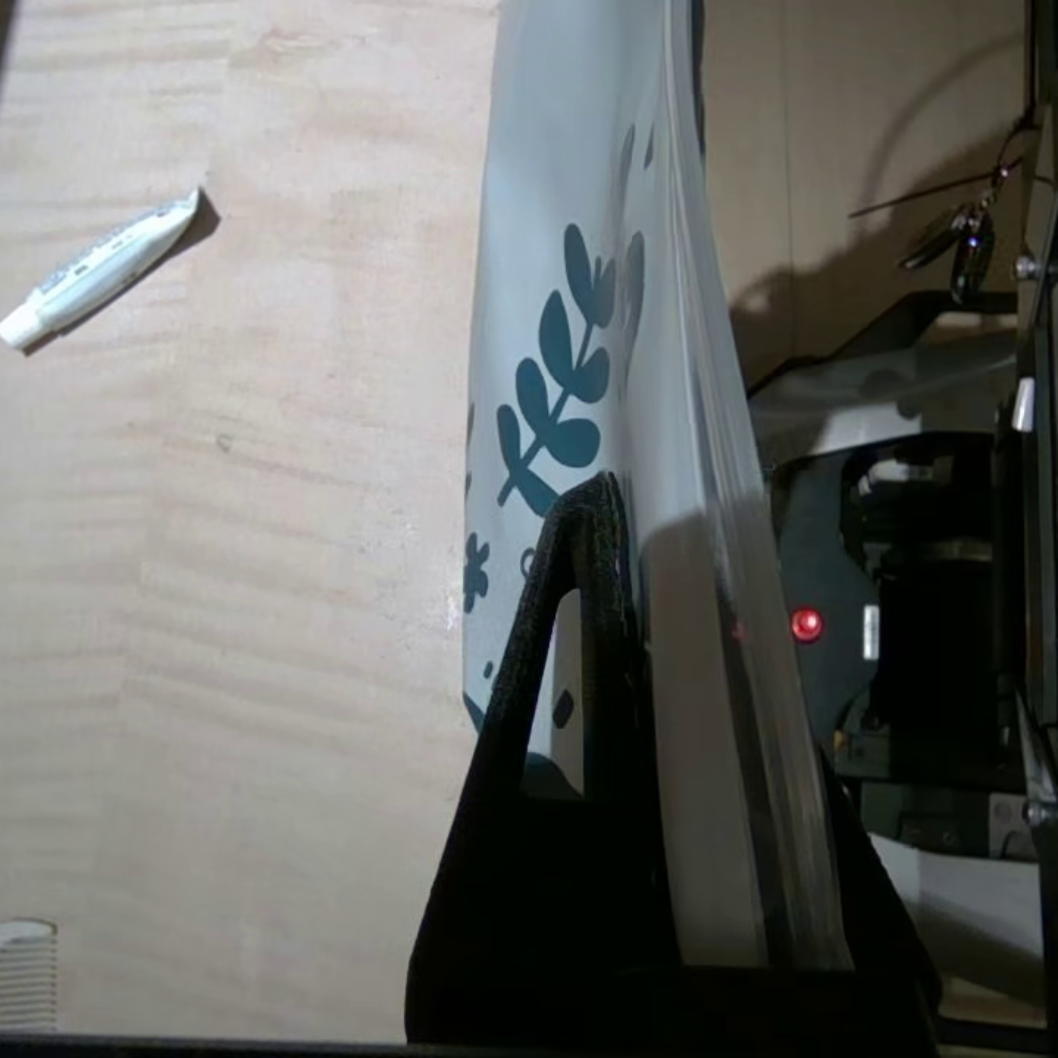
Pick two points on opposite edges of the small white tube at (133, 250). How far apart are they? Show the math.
Real size ≈ 7.2 cm
Endpoints: (5, 340), (206, 200)
Size in the image = √((206 - 5)² + (340 - 200)²) = 245 px
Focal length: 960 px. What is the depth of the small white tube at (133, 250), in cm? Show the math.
Depth = focal length · real size / size in the image = 960 · 7.2 / 245 = 28.2 cm
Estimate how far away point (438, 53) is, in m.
0.29
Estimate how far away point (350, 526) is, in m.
0.27
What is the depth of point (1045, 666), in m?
0.35
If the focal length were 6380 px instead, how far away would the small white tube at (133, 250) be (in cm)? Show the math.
Depth = focal length · real size / size in the image = 6380 · 7.2 / 245 = 187.5 cm
